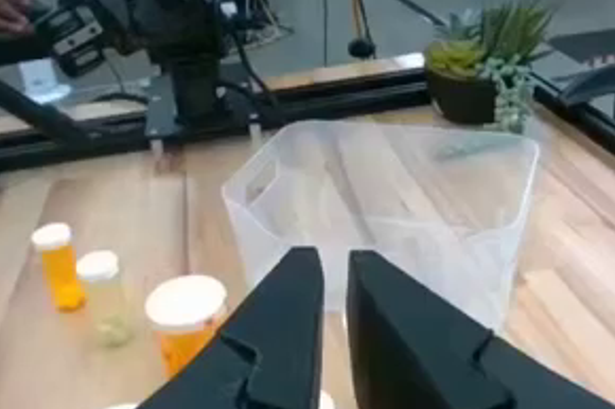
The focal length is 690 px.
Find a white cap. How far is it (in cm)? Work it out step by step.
Position in the image: (187, 299)
Edge pixels: (145, 304), (223, 304)
Size in the image = 223 - 145 = 78 px
Physical size ≈ 4.3 cm
Depth = focal length × physical size / size in the image = 690 × 4.3 / 78 = 38.0 cm
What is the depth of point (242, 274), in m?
0.511
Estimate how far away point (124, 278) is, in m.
0.525
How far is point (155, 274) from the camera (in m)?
0.524
